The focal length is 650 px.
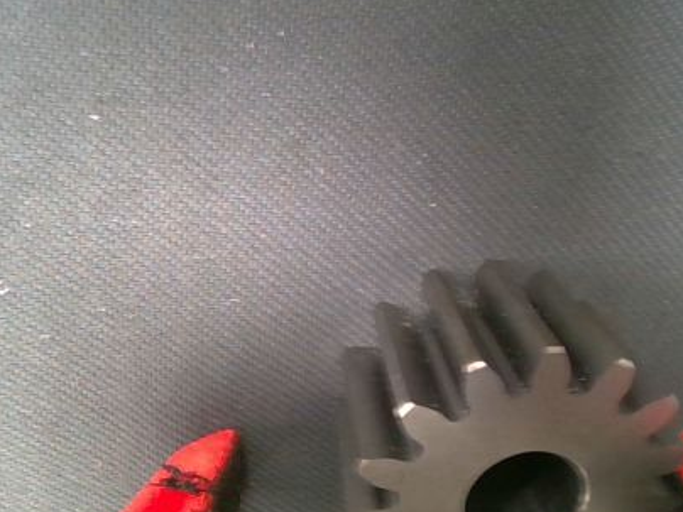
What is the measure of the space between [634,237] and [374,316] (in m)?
0.041

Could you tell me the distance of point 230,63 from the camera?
83 mm

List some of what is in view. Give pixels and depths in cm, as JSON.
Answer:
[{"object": "smaller gear", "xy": [513, 441], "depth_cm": 7.2}]

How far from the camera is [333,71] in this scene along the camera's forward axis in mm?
84

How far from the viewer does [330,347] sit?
0.325ft

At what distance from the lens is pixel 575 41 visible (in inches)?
3.32

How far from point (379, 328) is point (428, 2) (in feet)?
0.141

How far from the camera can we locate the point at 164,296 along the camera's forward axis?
94 mm

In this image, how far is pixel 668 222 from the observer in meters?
0.095

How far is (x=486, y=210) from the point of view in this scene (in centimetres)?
9.2

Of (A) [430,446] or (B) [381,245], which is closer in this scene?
(A) [430,446]

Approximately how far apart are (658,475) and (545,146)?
4.5 centimetres

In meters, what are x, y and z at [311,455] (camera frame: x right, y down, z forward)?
(-0.005, 0.033, 0.105)

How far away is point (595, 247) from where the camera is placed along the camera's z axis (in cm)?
9.5

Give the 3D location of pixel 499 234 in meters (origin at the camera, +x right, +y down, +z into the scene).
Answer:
(0.023, -0.003, 0.094)

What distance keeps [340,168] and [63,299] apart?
43mm
